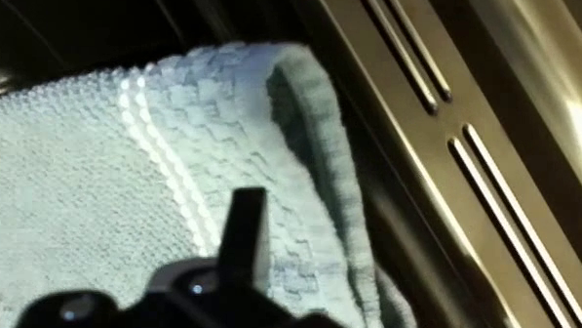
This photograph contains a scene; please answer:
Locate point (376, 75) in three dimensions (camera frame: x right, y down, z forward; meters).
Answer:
(0.034, -0.035, 0.277)

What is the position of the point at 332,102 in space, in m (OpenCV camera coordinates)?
(0.013, -0.019, 0.219)

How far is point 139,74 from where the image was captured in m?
0.238

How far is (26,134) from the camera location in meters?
0.298

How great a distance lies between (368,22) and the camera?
0.281m

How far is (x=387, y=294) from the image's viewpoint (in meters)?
0.232

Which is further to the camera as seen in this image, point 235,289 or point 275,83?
point 275,83

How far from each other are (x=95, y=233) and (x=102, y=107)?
3.13 inches

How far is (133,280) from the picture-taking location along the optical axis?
305 mm

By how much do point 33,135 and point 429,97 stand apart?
162mm

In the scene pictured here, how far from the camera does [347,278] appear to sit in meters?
0.215

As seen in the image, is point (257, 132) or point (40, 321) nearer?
point (40, 321)

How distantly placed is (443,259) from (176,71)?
0.134 meters

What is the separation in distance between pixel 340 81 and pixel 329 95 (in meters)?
0.060

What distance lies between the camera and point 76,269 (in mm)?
332

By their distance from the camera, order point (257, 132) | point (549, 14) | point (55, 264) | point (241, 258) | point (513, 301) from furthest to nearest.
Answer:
1. point (55, 264)
2. point (513, 301)
3. point (549, 14)
4. point (257, 132)
5. point (241, 258)

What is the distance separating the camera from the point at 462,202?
0.288m

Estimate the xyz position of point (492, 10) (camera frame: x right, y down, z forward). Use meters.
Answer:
(0.072, -0.055, 0.251)

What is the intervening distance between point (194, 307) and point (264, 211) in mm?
39

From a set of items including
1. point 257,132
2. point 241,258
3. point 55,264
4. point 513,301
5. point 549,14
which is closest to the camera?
point 241,258

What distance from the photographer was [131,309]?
12.1 centimetres

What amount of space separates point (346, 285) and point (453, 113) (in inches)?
4.62
